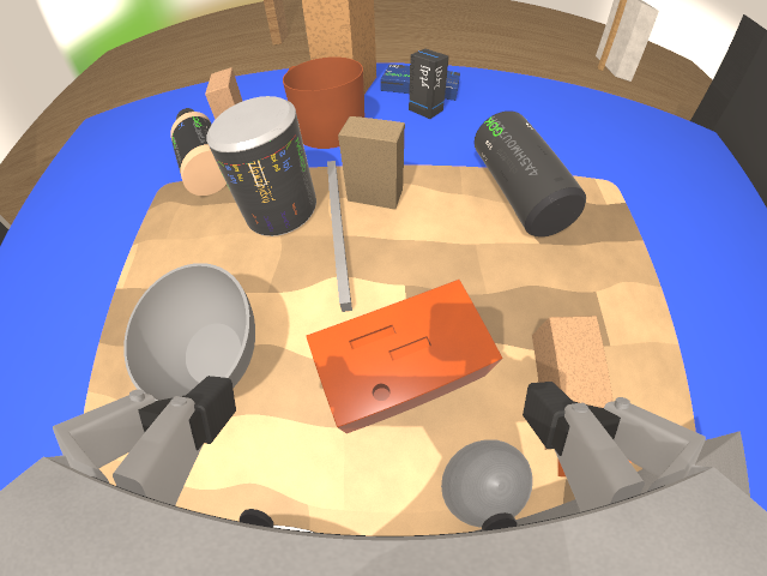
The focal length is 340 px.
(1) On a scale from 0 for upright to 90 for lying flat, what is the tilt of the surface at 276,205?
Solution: 0 deg
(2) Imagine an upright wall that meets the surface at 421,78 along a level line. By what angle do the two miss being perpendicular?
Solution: 90 deg
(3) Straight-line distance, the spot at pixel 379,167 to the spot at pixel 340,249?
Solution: 7.6 centimetres
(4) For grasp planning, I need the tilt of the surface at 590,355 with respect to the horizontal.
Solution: 0 deg
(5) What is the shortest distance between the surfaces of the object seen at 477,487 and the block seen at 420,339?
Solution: 3.9 centimetres
